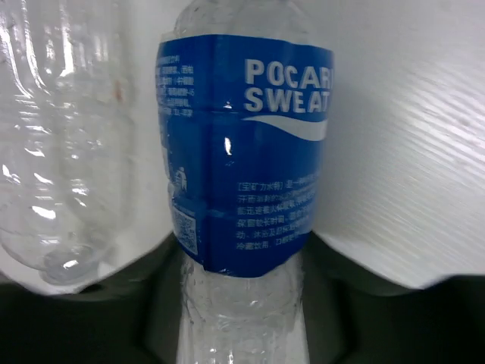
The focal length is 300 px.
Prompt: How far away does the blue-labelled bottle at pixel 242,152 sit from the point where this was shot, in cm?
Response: 8.8 centimeters

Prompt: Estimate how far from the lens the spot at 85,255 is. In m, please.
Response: 0.206 meters

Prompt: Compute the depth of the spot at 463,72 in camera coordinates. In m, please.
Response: 0.112 meters

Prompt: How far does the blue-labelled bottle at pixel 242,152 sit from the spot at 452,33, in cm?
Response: 9.3 centimeters

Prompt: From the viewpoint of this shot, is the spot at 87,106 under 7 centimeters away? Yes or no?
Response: no

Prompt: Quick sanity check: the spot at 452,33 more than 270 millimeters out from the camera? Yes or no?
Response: no

